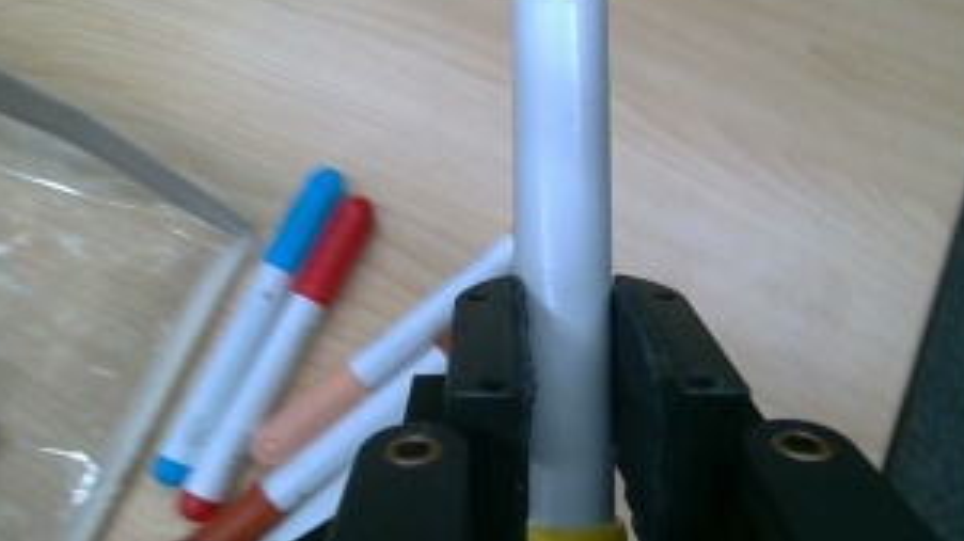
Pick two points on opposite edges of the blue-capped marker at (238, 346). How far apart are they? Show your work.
Actual size ≈ 13.4 cm
Endpoints: (164, 483), (334, 171)
Apparent size = √((334 - 164)² + (483 - 171)²) = 355 px
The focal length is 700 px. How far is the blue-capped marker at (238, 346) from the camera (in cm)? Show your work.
Distance = focal length · actual size / apparent size = 700 · 13.4 / 355 = 26.4 cm
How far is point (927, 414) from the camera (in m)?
0.876
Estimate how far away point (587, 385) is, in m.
0.101
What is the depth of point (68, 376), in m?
0.276
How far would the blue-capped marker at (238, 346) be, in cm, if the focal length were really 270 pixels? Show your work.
Distance = focal length · actual size / apparent size = 270 · 13.4 / 355 = 10.2 cm
